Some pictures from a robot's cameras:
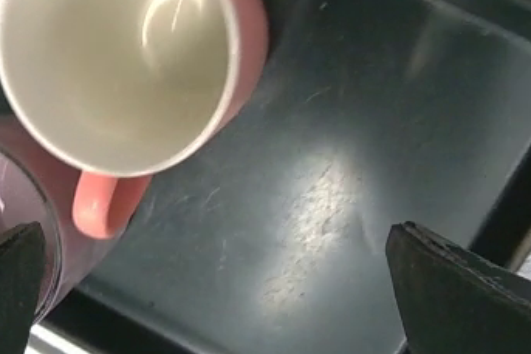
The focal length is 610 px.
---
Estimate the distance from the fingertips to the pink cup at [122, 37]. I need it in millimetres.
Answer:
146 mm
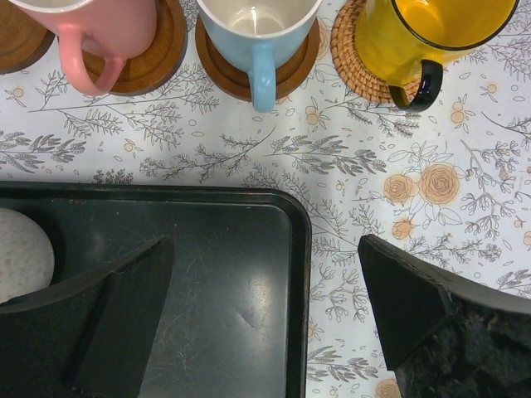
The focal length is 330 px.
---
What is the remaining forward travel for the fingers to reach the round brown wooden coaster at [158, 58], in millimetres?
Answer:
193 mm
